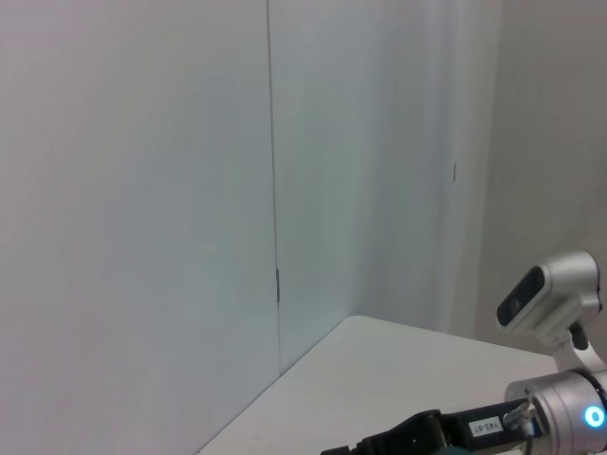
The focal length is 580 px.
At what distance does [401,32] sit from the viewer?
0.829 metres

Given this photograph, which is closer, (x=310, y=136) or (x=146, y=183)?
(x=146, y=183)

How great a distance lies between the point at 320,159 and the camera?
2.272 ft

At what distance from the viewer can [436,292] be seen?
47.82 inches

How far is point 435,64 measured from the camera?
0.970m

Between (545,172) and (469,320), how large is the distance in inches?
16.34

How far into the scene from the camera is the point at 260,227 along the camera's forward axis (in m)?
0.610

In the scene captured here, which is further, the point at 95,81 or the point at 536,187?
the point at 536,187

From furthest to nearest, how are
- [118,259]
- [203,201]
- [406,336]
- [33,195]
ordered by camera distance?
1. [406,336]
2. [203,201]
3. [118,259]
4. [33,195]

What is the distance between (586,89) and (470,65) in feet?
1.217

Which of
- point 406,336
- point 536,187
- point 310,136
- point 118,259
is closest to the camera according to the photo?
point 118,259

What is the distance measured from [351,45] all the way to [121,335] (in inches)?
17.55

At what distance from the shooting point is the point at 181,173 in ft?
1.607

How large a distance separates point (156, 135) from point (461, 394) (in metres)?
0.491

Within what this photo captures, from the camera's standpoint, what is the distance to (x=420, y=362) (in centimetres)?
78.0

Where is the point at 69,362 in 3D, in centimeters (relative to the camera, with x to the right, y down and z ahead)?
(-16.6, 9.7, 42.6)

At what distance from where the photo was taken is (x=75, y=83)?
1.268 feet

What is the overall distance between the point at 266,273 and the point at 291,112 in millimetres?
178

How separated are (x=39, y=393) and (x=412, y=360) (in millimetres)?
508

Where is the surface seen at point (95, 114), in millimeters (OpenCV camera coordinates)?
(-140, -81, 404)

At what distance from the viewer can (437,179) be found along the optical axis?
1.091 meters

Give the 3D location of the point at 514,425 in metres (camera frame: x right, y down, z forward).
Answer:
(0.141, 0.127, 0.379)

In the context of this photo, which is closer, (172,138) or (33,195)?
(33,195)
